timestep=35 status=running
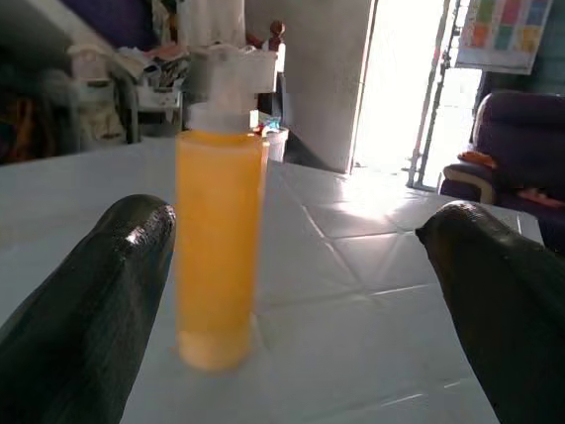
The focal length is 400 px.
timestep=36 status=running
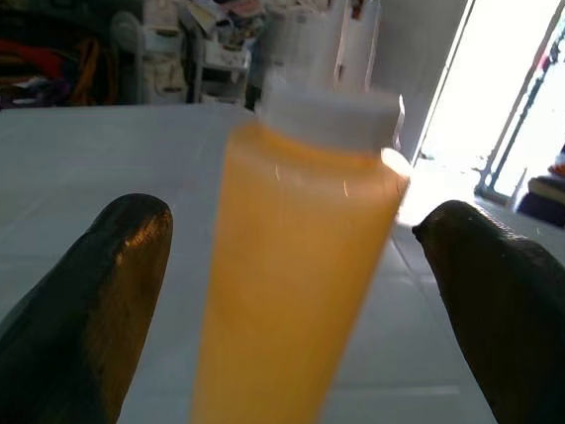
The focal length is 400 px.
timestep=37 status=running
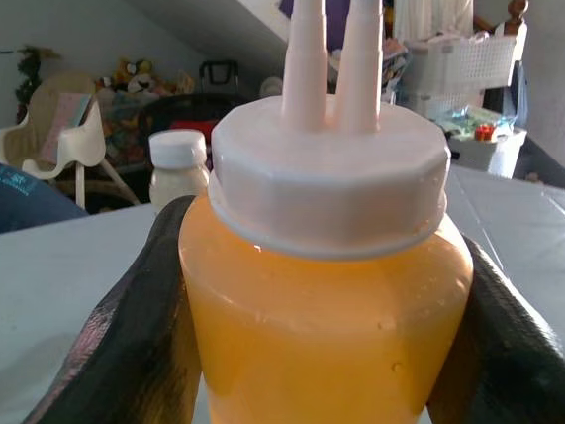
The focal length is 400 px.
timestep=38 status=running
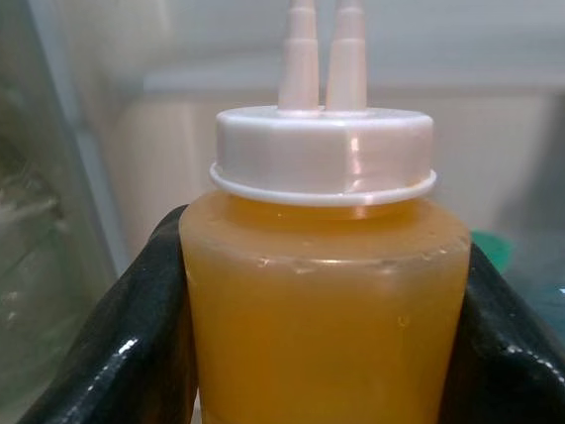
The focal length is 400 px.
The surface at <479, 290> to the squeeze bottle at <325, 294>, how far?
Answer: 2.6 cm or so.
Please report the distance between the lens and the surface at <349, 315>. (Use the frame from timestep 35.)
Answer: Approximately 32.8 cm.
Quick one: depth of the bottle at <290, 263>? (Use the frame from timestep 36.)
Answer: Somewhere near 10.9 cm.
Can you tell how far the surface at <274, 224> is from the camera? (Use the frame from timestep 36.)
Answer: Looks like 10.5 cm.
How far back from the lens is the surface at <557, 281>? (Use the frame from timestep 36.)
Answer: That's 6.8 cm.
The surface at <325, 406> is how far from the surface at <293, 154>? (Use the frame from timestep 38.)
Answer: Straight line: 3.9 cm.
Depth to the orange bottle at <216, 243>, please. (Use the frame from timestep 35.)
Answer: It's 23.0 cm away.
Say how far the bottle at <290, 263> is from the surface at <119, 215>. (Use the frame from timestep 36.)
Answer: Estimated: 4.6 cm.
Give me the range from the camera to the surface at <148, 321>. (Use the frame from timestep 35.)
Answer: Looks like 8.1 cm.
